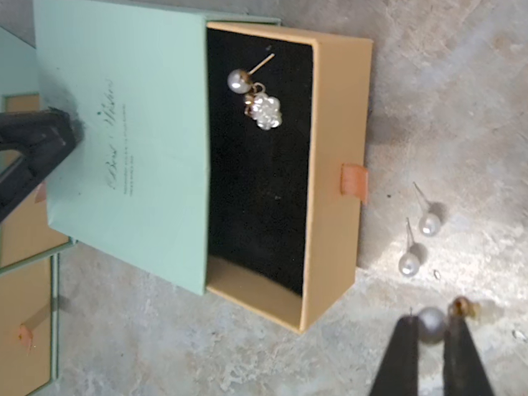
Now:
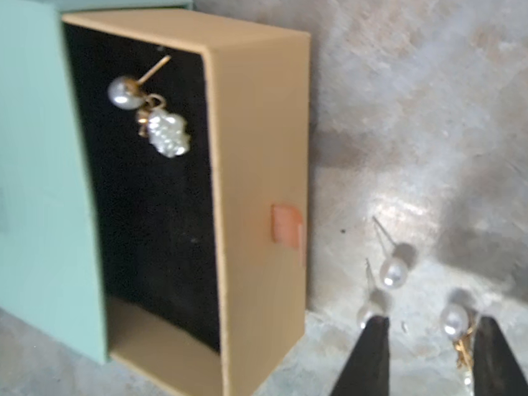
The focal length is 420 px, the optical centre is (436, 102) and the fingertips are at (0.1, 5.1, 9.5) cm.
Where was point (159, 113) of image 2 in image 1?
[261, 96]
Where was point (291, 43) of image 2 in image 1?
[362, 45]
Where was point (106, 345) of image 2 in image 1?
[204, 279]
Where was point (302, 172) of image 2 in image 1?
[361, 146]
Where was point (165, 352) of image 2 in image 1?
[248, 287]
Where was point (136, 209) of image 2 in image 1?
[230, 176]
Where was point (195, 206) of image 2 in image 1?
[279, 170]
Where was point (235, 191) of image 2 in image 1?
[323, 147]
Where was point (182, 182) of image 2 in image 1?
[270, 152]
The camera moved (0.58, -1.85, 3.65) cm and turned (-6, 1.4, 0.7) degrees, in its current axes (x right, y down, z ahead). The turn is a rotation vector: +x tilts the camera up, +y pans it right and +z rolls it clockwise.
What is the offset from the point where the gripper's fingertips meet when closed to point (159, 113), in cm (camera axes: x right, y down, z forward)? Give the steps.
Match in image 1: (261, 96)
Lens distortion: small
Without the rotation = (261, 96) rotated by (6, -1.4, -0.7) degrees = (247, 54)
Parallax in x = 247 - 159 = 88 px
Pixels from centre = 247 - 436 = -189 px
Depth = (focal length * move right - pixels from centre * move ahead) / parallax = (420 * 0.58 - (-189) * 3.65) / 88 = (243.6 - (-689.85)) / 88 = 933.45 / 88 = 10.6 cm
Right of the camera = (x - centre x) * depth / focal length = (159 - 436) * 10.6 / 420 = -7.0 cm
Down from the camera = (y - centre y) * depth / focal length = (113 - 102) * 10.6 / 420 = 0.3 cm
From the fingertips = (right, down, depth) - fingertips = (-7.0, 0.3, 10.6) - (0.1, 5.1, 9.5) = (-7.1, -4.8, 1.1) cm
Would the fingertips close on that exact spot? no
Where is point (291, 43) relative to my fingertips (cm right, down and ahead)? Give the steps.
Match in image 1: (362, 45)
Lens distortion: small
Without the rotation = (362, 45) rotated by (6, -1.4, -0.7) degrees = (349, 0)
Parallax in x = 349 - 291 = 58 px
Pixels from centre = 349 - 436 = -87 px
Depth = (focal length * move right - pixels from centre * move ahead) / parallax = (420 * 0.58 - (-87) * 3.65) / 58 = (243.6 - (-317.55)) / 58 = 561.15 / 58 = 9.7 cm
Right of the camera = (x - centre x) * depth / focal length = (291 - 436) * 9.7 / 420 = -3.3 cm
Down from the camera = (y - centre y) * depth / focal length = (43 - 102) * 9.7 / 420 = -1.4 cm
From the fingertips = (right, down, depth) - fingertips = (-3.3, -1.4, 9.7) - (0.1, 5.1, 9.5) = (-3.4, -6.5, 0.2) cm
Would the fingertips close on that exact spot? no
